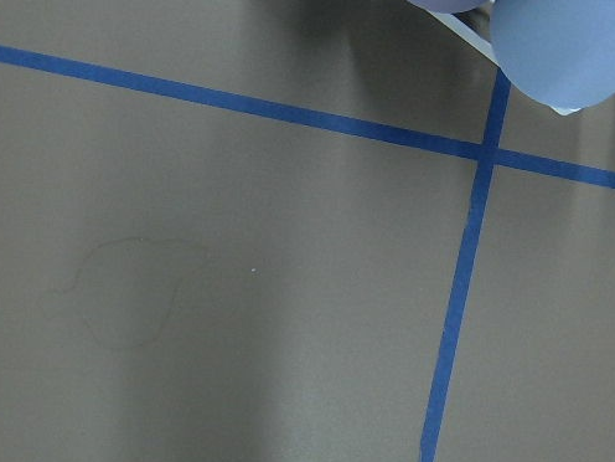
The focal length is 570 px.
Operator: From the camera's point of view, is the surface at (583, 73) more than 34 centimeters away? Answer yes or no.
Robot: no
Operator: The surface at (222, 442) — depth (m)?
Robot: 0.349 meters
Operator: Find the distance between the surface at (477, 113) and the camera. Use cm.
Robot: 34.3 centimeters
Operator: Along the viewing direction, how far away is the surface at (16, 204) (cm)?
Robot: 34.3 centimeters
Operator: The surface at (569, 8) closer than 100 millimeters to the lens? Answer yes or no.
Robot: no
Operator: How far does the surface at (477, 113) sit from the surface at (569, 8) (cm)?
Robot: 11.6 centimeters
